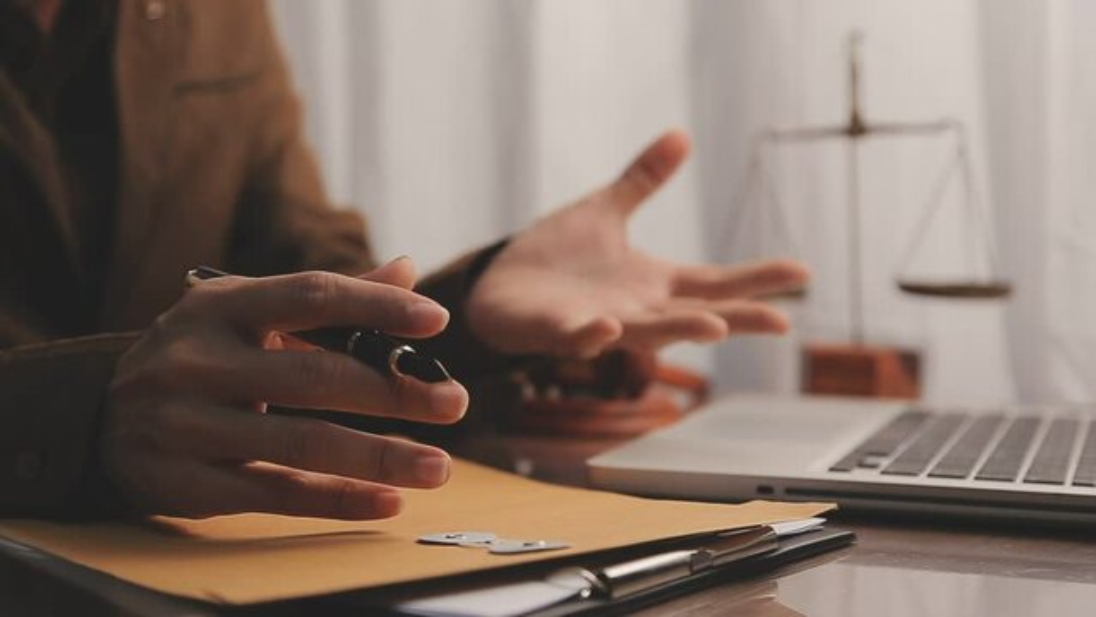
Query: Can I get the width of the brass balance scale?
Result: About 0.25 metres
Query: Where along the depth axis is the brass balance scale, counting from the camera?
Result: About 2.04 metres
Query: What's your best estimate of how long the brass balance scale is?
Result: About 0.35 metres
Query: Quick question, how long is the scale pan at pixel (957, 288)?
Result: About 0.10 metres
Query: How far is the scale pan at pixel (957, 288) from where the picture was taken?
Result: About 2.03 metres
